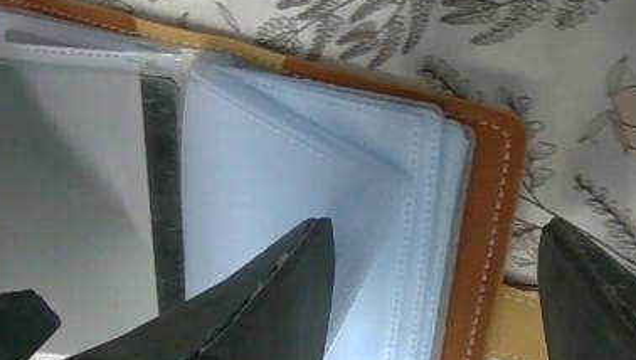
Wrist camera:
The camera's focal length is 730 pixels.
Estimate depth: point (310, 95). Use mm.
168 mm.

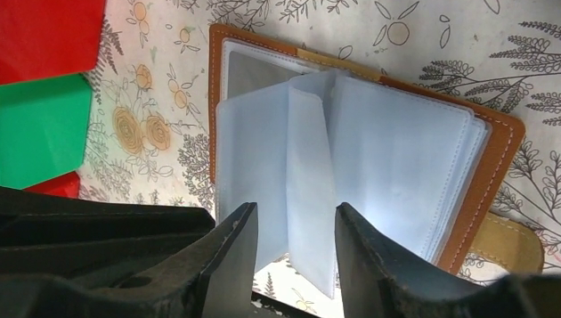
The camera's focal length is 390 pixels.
Estimate depth: point (311, 1). Use mm.
174 mm.

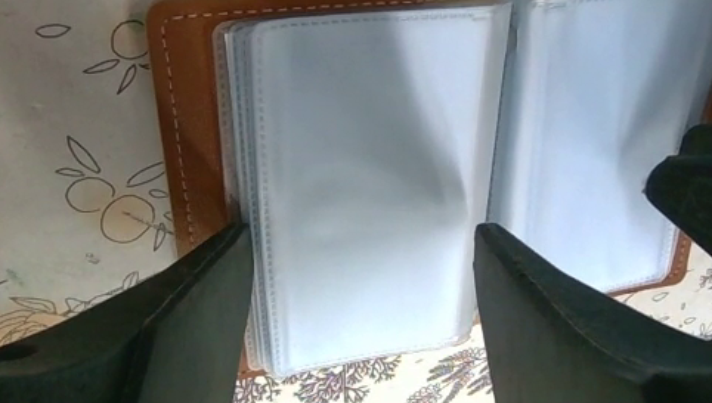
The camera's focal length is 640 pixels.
Estimate depth: point (149, 36). Use mm.
127 mm.

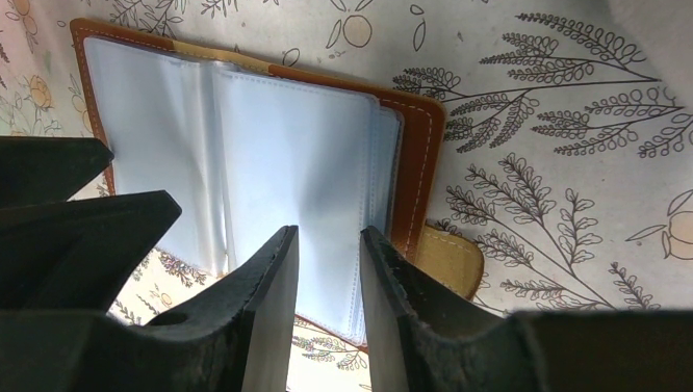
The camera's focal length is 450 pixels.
Estimate depth: point (447, 21). Use mm.
116 mm.

